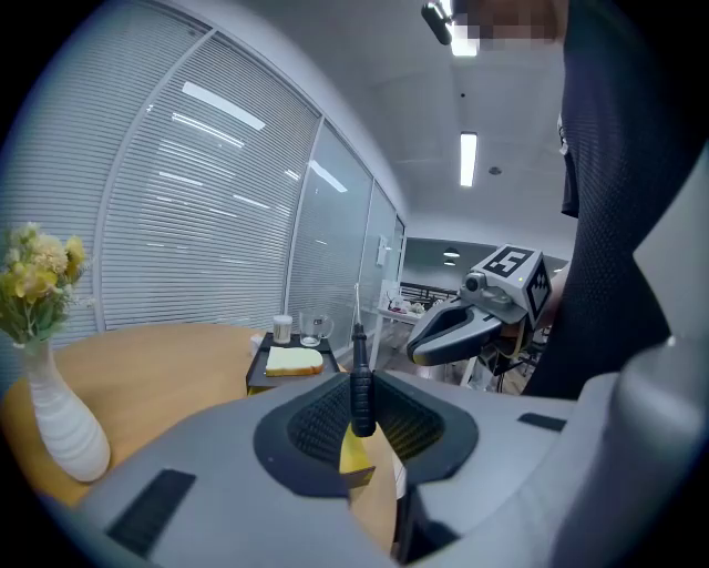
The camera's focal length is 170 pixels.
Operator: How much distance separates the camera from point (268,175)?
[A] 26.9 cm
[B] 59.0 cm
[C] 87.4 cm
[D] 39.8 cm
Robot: C
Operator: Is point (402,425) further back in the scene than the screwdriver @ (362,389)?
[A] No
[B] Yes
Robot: A
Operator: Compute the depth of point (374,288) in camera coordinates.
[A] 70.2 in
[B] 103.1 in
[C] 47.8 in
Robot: B
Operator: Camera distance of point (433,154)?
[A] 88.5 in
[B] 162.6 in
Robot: A
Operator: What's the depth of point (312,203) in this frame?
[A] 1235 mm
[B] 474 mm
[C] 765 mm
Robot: A
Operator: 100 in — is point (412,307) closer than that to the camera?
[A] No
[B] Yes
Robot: B
